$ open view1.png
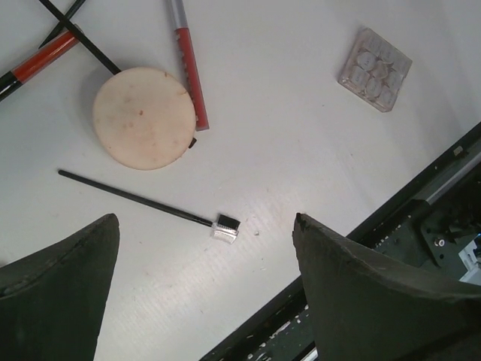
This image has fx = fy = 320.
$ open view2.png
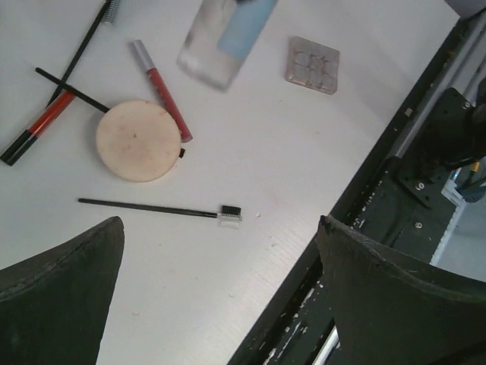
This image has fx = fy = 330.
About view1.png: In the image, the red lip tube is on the left.
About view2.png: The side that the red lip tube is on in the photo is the left.
